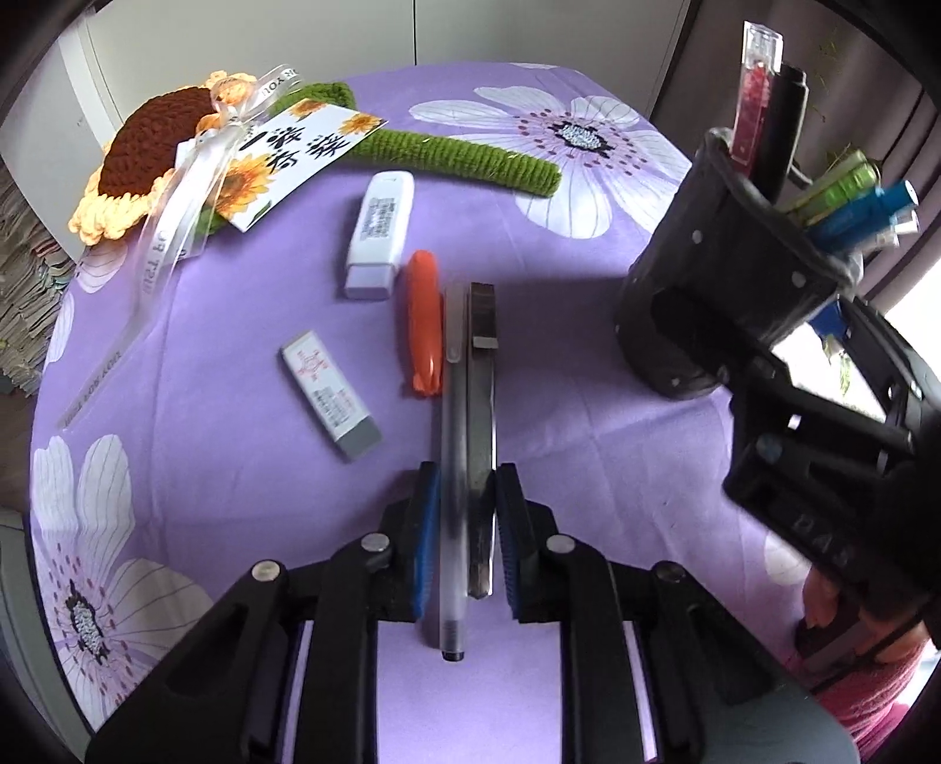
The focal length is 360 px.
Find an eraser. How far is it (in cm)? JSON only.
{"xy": [330, 394], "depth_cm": 12.7}
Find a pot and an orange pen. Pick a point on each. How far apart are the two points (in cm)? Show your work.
Pot: pixel (724, 277), depth ≈ 8.4 cm
Orange pen: pixel (425, 324), depth ≈ 13.9 cm
Difference across the image ≈ 9.2 cm
Depth difference = 13.9 - 8.4 = 5.5 cm
Total distance = sqrt(difference across the image^2 + depth difference^2) = sqrt(9.2^2 + 5.5^2) = 10.7 cm
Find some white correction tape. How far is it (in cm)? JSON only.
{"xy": [380, 235], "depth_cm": 15.1}
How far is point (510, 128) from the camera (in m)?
0.223
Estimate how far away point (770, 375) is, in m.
0.070
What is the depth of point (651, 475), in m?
0.130
